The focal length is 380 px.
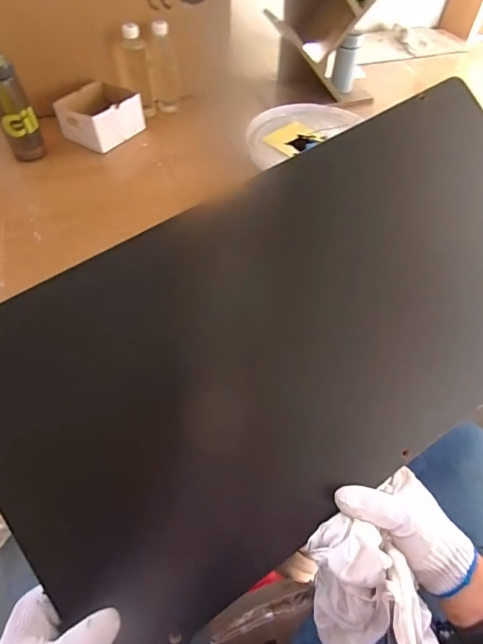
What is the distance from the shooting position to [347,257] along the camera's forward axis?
0.633 m

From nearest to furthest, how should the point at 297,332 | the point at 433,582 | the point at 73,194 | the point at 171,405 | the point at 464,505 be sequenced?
the point at 433,582 < the point at 464,505 < the point at 171,405 < the point at 297,332 < the point at 73,194

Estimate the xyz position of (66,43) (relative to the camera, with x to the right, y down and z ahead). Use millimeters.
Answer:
(-417, -665, 914)

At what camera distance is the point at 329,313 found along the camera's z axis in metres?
0.644

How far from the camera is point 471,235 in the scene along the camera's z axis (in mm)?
527

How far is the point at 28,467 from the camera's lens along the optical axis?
1.481ft

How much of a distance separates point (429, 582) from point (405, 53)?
1588mm

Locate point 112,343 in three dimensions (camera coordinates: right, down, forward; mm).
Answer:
(-179, 30, 531)

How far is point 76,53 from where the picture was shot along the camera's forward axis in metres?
0.937

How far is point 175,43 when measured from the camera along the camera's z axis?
0.958 meters

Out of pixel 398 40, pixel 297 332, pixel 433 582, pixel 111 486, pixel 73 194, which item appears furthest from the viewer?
pixel 398 40

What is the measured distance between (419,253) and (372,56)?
3.707 feet

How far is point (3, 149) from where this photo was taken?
88.3 centimetres

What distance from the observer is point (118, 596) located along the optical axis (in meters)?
0.496

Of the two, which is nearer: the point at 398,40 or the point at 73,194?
the point at 73,194

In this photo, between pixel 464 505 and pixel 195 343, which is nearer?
pixel 464 505

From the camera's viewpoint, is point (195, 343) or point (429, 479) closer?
point (429, 479)

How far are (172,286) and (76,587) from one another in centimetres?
41.0

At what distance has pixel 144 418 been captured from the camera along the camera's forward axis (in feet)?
1.857

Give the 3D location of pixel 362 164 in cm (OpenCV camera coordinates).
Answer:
(18.8, -24.7, 59.9)

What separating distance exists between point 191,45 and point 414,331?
0.907m

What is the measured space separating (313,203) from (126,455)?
487 millimetres

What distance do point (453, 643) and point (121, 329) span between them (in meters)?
0.486
